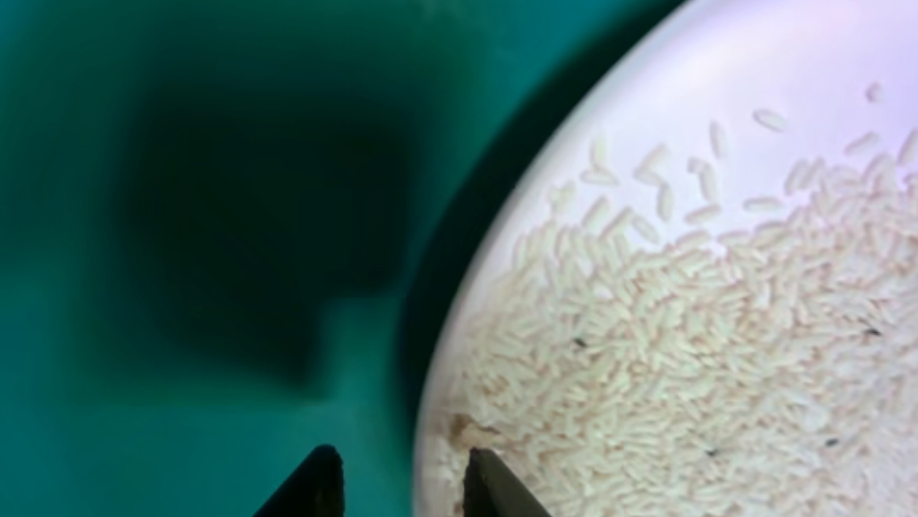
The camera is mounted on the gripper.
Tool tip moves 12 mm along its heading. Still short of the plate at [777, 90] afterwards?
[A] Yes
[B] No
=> [A] Yes
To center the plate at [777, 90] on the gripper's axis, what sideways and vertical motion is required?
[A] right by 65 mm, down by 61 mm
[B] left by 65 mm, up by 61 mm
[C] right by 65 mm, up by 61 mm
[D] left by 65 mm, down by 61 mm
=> [C] right by 65 mm, up by 61 mm
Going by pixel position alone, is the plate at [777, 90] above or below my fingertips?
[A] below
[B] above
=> [B] above
